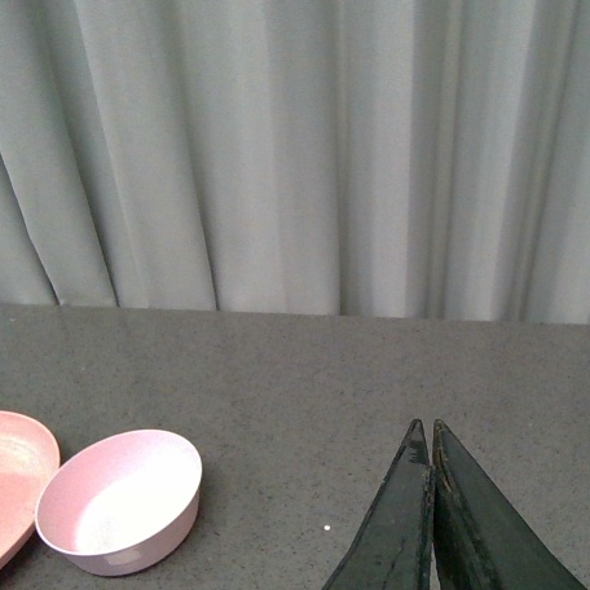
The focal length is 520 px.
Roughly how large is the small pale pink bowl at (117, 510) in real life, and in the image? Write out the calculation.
True size ≈ 12.1 cm
Edges: (78, 565), (171, 432)
Apparent size = √((171 - 78)² + (565 - 432)²) = 162 px
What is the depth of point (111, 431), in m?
0.53
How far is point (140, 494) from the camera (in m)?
0.45
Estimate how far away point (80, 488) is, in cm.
42.5
